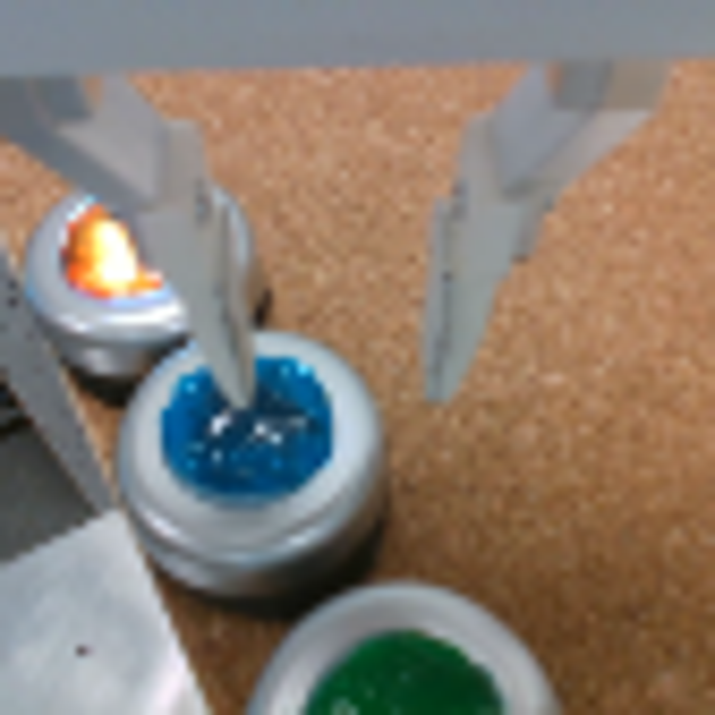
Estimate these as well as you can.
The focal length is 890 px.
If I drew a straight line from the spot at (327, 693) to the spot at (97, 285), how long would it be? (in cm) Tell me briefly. My estimate is 13.5 centimetres.
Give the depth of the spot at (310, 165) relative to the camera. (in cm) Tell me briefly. The spot at (310, 165) sits about 32.8 centimetres away.
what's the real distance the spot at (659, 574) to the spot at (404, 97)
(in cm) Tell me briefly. 20.4 centimetres
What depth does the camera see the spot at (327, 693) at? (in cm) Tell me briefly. Estimated at 18.1 centimetres.
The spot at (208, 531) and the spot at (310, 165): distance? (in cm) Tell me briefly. Straight line: 16.5 centimetres.
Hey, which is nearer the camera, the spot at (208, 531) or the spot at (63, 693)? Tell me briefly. The spot at (208, 531) is closer.
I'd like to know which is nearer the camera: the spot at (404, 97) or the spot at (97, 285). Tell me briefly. I'd say the spot at (97, 285).
